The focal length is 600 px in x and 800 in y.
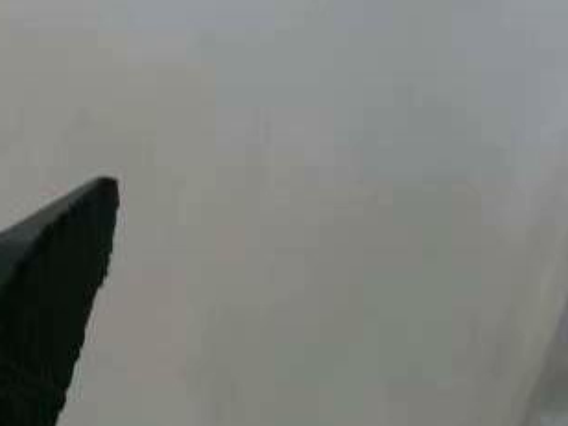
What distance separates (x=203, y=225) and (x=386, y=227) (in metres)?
0.146

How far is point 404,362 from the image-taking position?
49.1cm

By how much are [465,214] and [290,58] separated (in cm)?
16.1

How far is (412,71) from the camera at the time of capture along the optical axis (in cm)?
43.6

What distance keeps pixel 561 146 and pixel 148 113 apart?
31.5 centimetres

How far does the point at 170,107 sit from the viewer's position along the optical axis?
18.39 inches

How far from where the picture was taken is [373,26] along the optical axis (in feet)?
1.420

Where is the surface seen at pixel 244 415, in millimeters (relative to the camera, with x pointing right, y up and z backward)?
(-34, -132, -523)

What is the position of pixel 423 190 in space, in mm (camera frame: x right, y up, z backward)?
(107, 13, -456)

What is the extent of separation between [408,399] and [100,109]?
1.008 ft

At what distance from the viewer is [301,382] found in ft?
1.666

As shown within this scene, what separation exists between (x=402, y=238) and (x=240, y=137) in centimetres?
14.0

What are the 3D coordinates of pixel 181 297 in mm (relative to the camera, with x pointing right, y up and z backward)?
(-85, -53, -504)

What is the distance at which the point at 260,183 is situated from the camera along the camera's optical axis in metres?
0.472

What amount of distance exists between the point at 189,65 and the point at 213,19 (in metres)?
0.033

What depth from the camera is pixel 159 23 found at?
1.485 ft

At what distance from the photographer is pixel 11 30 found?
1.542 feet

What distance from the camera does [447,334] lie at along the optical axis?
48.1 cm
